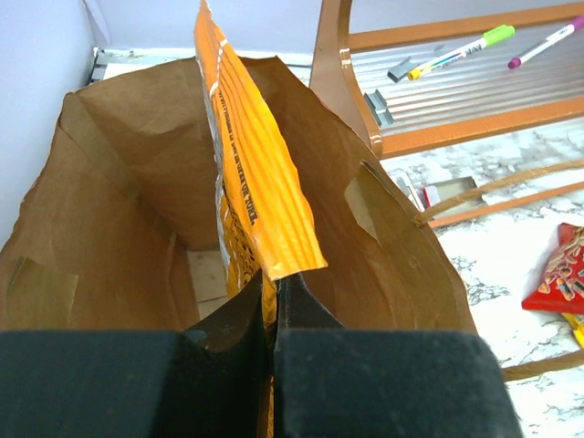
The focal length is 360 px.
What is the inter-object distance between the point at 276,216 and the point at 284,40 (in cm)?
53.3

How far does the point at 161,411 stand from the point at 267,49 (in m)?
0.601

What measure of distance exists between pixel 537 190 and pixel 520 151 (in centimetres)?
6.6

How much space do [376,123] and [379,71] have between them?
64mm

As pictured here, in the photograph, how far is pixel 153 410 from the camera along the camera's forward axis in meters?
0.029

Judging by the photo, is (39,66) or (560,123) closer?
(39,66)

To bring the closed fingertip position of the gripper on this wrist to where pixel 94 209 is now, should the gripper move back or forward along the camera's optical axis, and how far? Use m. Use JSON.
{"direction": "forward", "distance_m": 0.085}

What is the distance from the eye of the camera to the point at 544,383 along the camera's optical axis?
0.397 meters

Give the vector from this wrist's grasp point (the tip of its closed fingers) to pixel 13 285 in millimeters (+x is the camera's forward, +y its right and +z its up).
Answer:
(17, -126, -10)

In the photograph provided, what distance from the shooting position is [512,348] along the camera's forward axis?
1.343 ft

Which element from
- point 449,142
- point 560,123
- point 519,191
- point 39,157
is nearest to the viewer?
point 449,142

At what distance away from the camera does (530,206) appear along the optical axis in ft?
1.593

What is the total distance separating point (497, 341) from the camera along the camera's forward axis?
1.348 feet

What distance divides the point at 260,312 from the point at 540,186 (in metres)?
0.546

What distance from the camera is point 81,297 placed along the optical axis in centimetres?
21.8

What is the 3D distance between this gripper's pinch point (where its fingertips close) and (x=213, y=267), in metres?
0.274

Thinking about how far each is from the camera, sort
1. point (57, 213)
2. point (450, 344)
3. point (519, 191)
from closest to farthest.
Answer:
point (450, 344), point (57, 213), point (519, 191)

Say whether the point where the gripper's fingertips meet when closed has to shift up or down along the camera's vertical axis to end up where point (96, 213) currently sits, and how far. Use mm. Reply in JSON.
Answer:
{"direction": "up", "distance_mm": 26}

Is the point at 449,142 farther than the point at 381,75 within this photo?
No

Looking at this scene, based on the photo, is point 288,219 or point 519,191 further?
point 519,191

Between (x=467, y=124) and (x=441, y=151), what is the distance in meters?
0.190

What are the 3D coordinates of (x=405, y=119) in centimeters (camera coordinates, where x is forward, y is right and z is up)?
(32.9, 10.2, 9.6)

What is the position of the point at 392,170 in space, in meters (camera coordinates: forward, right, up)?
(0.490, 0.133, 0.074)

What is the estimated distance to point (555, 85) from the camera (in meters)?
0.365

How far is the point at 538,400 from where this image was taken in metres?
0.390

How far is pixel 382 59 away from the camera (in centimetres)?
35.5

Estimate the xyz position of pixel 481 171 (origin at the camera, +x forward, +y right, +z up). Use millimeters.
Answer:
(501, 262, 74)
